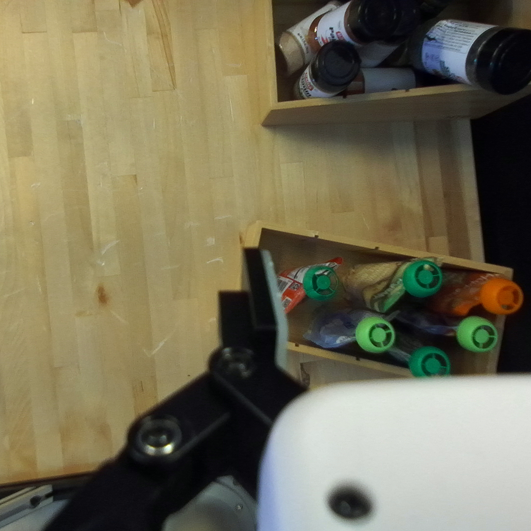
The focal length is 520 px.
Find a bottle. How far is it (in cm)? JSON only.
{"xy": [485, 56], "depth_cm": 45.4}
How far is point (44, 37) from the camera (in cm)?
59.0
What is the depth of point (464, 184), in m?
0.628
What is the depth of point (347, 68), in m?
0.496
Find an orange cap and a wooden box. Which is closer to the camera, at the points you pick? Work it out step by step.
Orange cap: pixel (501, 294), depth: about 45.0 cm
Wooden box: pixel (301, 248), depth: about 60.4 cm
Comparison: 45.0 < 60.4
Answer: orange cap
